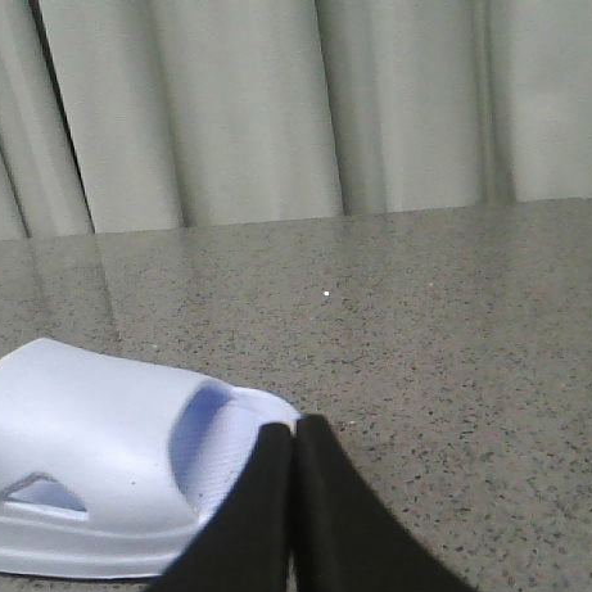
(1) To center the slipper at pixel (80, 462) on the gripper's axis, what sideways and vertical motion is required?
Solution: 2.9 inches to the left, 2.3 inches down
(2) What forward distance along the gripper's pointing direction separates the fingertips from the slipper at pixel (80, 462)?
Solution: 3.3 inches
